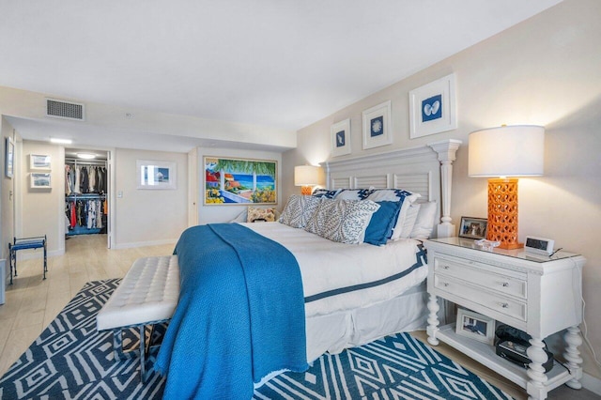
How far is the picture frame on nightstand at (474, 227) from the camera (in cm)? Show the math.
Endpoints: (459, 227), (486, 227)
Real span ≈ 21.2 cm
Apparent span = 486 - 459 = 27 px
Focal length ≈ 270 px
Distance = focal length × real span / apparent span = 270 × 21.2 / 27 = 212.0 cm
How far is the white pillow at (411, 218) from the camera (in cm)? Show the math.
Endpoints: (415, 203), (404, 238)
Real span ≈ 32.3 cm
Apparent span = √((415 - 404)² + (238 - 203)²) = 37 px
Distance = focal length × real span / apparent span = 270 × 32.3 / 37 = 235.7 cm
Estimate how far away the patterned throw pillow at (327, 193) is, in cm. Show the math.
Endpoints: (312, 192), (336, 194)
Real span ≈ 28.5 cm
Apparent span = √((336 - 312)² + (194 - 192)²) = 24 px
Distance = focal length × real span / apparent span = 270 × 28.5 / 24 = 320.6 cm
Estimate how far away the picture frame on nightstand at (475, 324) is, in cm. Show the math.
Endpoints: (456, 319), (495, 332)
Real span ≈ 28.8 cm
Apparent span = √((495 - 456)² + (332 - 319)²) = 41 px
Distance = focal length × real span / apparent span = 270 × 28.8 / 41 = 189.7 cm
